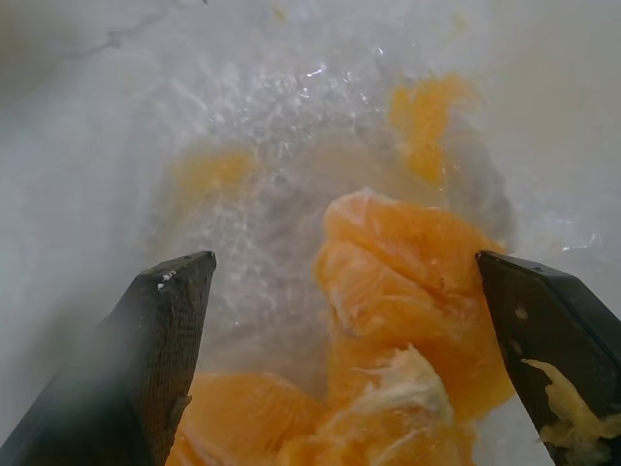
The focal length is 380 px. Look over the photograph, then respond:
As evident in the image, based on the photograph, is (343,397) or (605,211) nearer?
(343,397)

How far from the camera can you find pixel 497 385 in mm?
88

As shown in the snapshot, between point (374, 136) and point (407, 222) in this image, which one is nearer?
point (407, 222)

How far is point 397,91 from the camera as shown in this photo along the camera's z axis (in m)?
0.131

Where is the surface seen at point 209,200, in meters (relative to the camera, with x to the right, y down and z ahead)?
(-0.035, -0.012, 0.133)

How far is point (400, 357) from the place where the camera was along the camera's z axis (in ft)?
0.267

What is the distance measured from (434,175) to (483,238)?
0.108 ft

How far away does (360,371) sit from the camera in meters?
0.084

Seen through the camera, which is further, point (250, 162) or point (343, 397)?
point (250, 162)

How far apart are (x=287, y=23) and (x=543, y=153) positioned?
0.314 feet

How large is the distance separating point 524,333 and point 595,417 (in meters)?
0.020

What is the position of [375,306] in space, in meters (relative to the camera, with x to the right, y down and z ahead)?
(0.015, 0.016, 0.088)

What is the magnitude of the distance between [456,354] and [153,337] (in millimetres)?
65

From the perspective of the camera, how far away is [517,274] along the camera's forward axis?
0.080 meters

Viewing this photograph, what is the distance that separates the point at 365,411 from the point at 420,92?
0.334ft

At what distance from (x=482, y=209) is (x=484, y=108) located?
0.033m

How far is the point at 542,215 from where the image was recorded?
0.114 meters

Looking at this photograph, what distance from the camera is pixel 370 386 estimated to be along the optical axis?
80 millimetres

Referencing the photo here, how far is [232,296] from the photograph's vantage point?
12.8cm

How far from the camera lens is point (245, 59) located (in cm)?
13.5

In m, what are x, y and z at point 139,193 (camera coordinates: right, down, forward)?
(-0.060, -0.014, 0.134)
